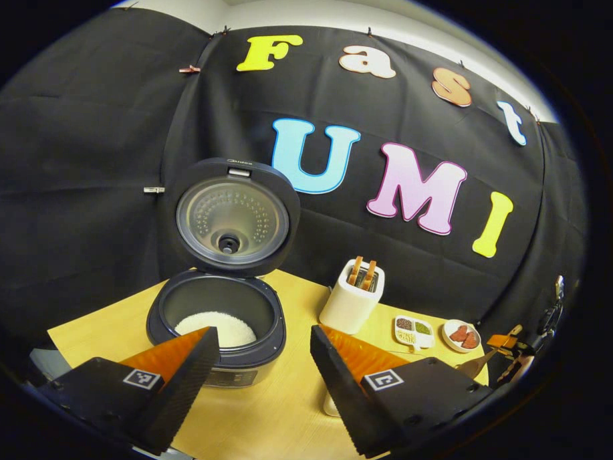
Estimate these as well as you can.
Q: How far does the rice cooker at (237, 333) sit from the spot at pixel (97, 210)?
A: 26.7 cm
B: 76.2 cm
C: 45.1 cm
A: B
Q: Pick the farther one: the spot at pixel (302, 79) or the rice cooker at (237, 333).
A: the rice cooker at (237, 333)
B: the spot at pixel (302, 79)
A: B
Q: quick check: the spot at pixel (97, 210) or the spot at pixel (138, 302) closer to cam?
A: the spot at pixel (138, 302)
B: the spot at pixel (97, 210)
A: A
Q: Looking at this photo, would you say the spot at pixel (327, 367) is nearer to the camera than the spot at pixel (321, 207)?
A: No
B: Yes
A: B
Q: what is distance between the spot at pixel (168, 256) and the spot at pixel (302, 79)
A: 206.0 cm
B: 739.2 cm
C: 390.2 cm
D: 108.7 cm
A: D
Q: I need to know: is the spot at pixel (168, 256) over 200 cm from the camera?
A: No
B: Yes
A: A
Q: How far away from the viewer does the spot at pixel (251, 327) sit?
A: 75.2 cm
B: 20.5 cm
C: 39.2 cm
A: C
